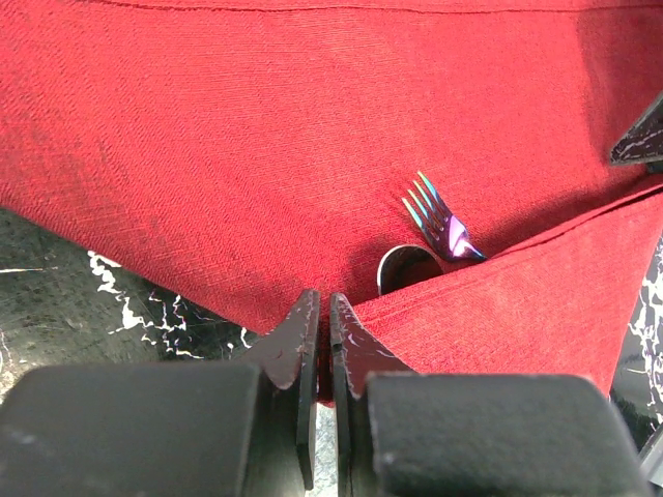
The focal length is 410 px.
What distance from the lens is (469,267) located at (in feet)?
0.677

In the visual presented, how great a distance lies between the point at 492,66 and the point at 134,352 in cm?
24.1

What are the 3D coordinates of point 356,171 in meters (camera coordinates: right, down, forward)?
(0.011, -0.038, 0.191)

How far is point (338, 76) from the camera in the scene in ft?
0.620

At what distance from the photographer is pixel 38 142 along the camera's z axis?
13.1cm

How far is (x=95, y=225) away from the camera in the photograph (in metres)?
0.140

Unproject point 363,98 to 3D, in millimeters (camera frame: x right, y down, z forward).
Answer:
(15, -74, 195)

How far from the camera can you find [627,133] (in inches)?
10.75

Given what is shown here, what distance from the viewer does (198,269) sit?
0.154m

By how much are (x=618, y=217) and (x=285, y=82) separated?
235 millimetres

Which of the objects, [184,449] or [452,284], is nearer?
[184,449]

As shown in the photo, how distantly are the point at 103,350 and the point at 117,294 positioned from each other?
0.069 feet

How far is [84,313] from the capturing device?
0.145 metres

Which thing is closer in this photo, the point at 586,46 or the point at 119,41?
the point at 119,41

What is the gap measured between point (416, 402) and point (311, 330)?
6.8 cm

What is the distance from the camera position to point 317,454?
18.5 centimetres

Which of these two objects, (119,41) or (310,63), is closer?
(119,41)
